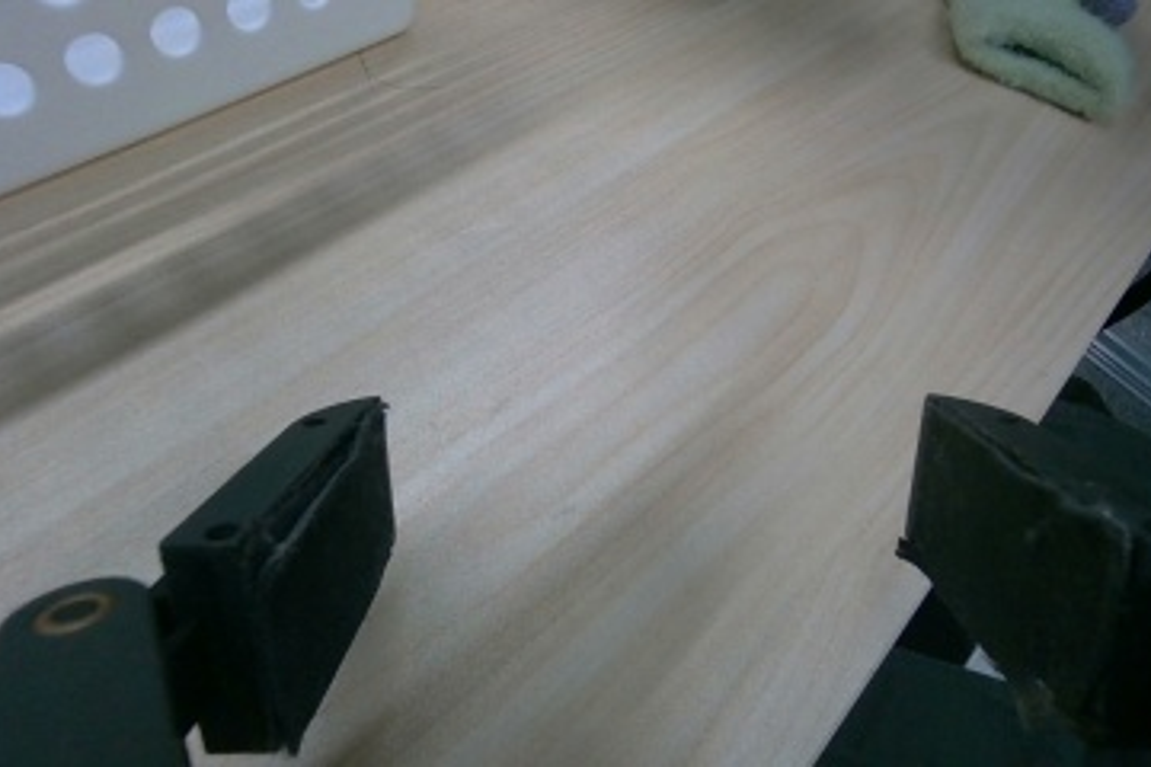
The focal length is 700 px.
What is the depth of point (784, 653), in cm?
12.1
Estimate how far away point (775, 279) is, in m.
0.163
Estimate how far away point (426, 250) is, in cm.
14.4
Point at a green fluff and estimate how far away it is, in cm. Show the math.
Location: (1037, 43)
Opposite edges: (963, 59), (1130, 59)
Size in pixels = 1130 - 963 = 167 px
True size ≈ 5.1 cm
Depth = focal length × true size / size in pixels = 700 × 5.1 / 167 = 21.4 cm
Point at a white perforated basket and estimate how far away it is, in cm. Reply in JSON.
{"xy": [59, 78], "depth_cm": 11.8}
